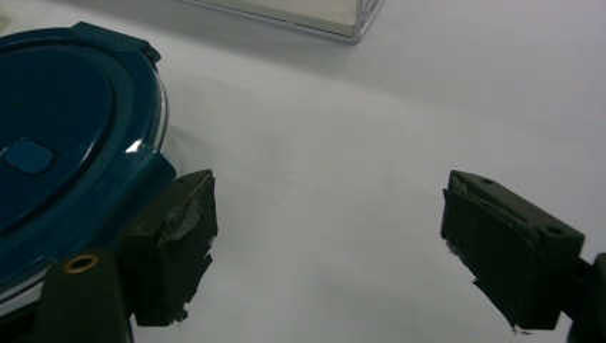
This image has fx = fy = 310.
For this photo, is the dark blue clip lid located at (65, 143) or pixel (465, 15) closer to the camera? The dark blue clip lid located at (65, 143).
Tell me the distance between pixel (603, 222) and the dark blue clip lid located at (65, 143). 26.2 centimetres.
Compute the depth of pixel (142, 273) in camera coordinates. 6.4 centimetres.
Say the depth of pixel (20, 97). 14.2 centimetres.
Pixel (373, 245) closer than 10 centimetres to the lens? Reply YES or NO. NO.
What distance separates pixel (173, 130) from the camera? 21.8 centimetres.
